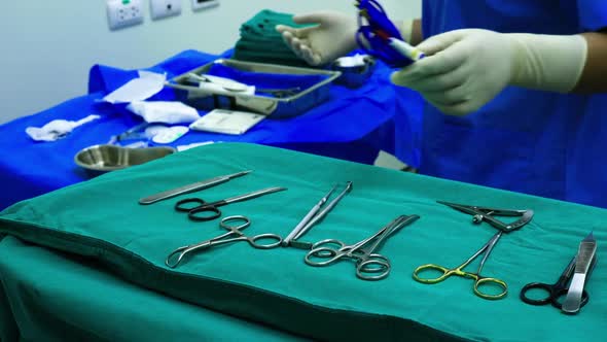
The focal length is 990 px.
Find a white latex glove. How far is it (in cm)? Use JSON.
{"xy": [490, 66], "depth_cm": 128.0}
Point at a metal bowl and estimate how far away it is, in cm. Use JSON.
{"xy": [117, 157], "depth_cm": 150.1}
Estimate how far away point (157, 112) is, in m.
1.630
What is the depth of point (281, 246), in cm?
102.6
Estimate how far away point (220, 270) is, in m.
0.987
